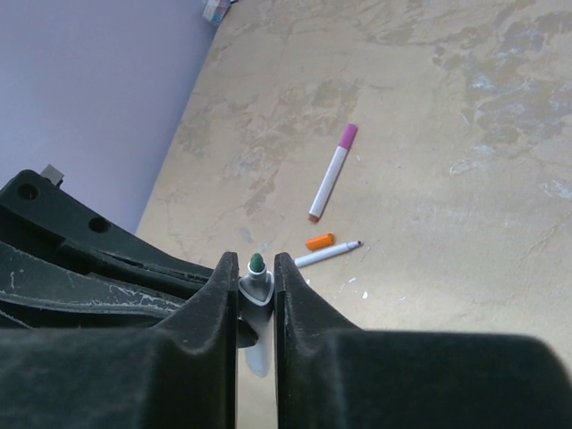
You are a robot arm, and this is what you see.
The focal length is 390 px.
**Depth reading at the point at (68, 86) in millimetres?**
Close to 626 millimeters.

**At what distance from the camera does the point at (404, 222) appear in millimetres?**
It's roughly 385 millimeters from the lens.

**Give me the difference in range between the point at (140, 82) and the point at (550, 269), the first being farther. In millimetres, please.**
I'd say 418 millimeters.

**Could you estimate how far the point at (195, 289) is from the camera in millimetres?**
Its depth is about 147 millimeters.

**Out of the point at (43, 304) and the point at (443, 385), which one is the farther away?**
I'd go with the point at (43, 304).

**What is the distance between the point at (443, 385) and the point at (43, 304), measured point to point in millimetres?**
It's about 149 millimeters.

